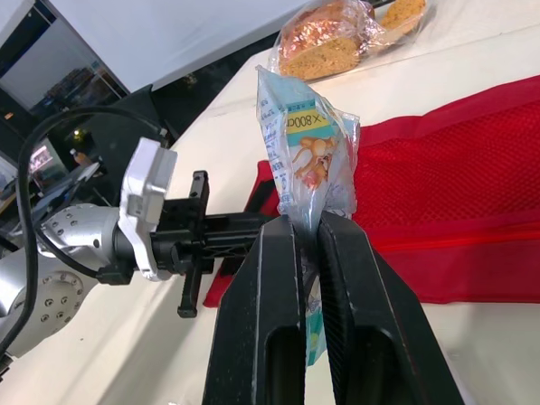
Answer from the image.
Input: Estimate how far pixel (283, 296) lies from pixel (402, 223) in the physical scene. Tell me briefly.
Output: About 198 millimeters apart.
Input: How far apart, point to point, are pixel (474, 185) and pixel (165, 192)? Tell me briefly.
Output: Best guess: 203 millimeters.
Input: What's the depth of pixel (165, 192) in this frame? Answer in a sentence.
Output: It's about 233 millimeters away.
Input: what is distance of pixel (402, 223) to the camera
Tell me briefly.
Output: Close to 241 millimeters.
